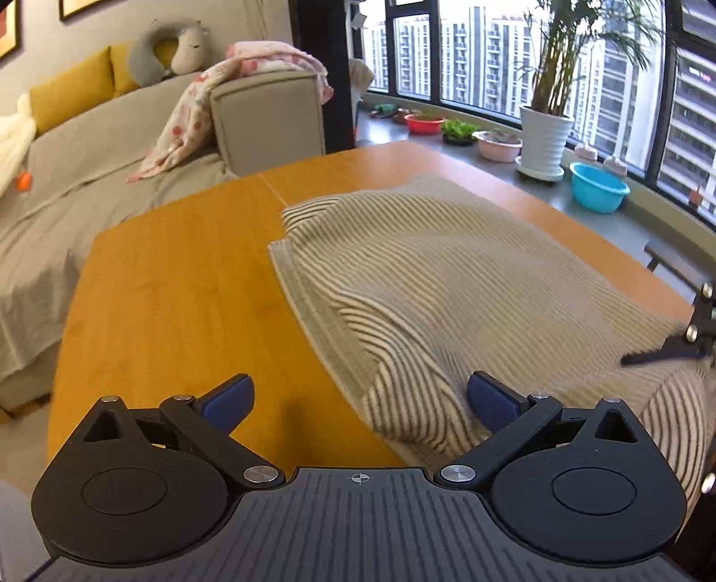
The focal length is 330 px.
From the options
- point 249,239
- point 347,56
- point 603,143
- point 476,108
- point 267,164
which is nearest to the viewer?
point 249,239

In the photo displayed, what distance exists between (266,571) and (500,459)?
5.4 centimetres

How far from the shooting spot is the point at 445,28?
83.14 inches

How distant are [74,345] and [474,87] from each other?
9.765 feet

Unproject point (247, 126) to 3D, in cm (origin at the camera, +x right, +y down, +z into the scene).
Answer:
(-24.7, -37.9, 64.7)

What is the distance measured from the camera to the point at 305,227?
0.720 feet

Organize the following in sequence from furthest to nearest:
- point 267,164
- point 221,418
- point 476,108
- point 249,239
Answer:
1. point 476,108
2. point 267,164
3. point 249,239
4. point 221,418

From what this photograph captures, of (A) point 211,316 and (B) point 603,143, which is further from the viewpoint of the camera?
(B) point 603,143

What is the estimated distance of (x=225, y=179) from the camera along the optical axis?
0.676m

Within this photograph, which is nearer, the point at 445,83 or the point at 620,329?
the point at 620,329

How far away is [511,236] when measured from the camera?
20.7 cm

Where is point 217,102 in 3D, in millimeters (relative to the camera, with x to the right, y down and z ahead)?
(-302, -416, 583)

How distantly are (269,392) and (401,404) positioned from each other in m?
0.091

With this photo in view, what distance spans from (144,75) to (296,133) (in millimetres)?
793

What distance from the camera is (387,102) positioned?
3099mm

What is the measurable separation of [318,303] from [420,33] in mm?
3298

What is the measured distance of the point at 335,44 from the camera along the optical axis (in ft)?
3.467

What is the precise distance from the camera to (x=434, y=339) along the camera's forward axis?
15.2cm

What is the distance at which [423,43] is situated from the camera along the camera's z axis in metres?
2.400

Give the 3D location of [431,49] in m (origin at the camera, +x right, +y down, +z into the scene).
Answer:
(0.644, -2.203, 2.349)

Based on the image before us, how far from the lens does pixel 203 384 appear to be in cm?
19.0

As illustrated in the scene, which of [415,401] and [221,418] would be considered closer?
[221,418]

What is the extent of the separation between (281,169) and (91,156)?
1.039m
